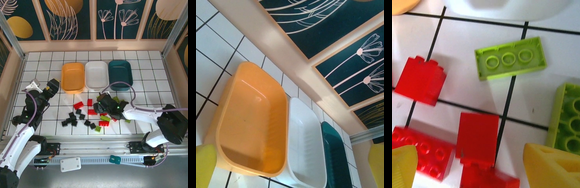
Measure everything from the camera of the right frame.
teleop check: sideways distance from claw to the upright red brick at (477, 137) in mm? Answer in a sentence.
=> The TCP must translate sideways to align with the upright red brick at (477, 137), by 7mm to the right.
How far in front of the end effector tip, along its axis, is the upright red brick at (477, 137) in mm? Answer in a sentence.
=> The gripper's remaining advance to be level with the upright red brick at (477, 137) is 29mm.
